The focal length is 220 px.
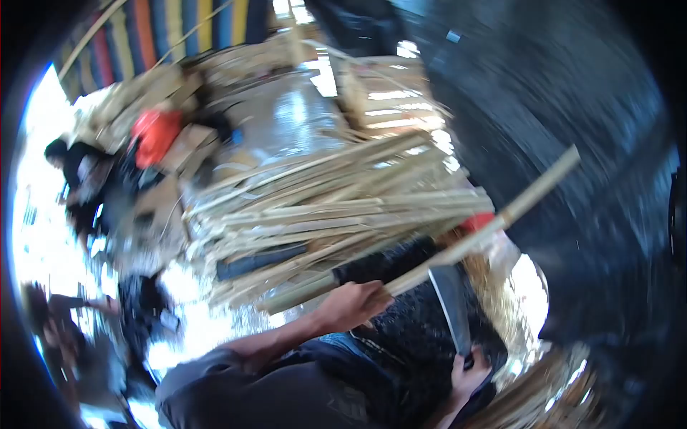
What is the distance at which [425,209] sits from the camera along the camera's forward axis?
2.380 ft

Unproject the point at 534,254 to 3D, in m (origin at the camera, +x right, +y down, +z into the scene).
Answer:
(0.807, 0.143, 0.695)

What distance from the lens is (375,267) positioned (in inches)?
22.91

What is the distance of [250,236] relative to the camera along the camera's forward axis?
64.1cm

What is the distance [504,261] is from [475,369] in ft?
2.696

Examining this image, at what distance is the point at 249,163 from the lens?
0.809 m

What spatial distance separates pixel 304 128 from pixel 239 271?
65.3cm

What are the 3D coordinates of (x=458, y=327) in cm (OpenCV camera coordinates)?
(18.6, 18.1, 31.0)

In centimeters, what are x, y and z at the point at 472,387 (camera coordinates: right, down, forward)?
(26.6, 35.8, 31.4)

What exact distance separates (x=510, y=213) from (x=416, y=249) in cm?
33.9

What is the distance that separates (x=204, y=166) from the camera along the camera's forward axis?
0.791 metres

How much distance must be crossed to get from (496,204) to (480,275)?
0.482 metres

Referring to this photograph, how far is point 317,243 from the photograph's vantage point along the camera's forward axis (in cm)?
65.5

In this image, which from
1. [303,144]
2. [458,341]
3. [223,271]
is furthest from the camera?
[303,144]

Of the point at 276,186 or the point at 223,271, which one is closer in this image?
the point at 223,271

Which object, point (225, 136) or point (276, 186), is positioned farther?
point (225, 136)

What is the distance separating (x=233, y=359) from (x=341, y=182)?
61.8 cm

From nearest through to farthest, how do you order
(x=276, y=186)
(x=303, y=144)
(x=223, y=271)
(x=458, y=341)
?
(x=458, y=341) < (x=223, y=271) < (x=276, y=186) < (x=303, y=144)

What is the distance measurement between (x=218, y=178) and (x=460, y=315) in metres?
0.928

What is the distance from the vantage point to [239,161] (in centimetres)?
81.4

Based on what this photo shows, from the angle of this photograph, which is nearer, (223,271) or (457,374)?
(457,374)

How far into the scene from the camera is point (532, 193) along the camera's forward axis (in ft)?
1.098

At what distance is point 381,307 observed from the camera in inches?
14.86
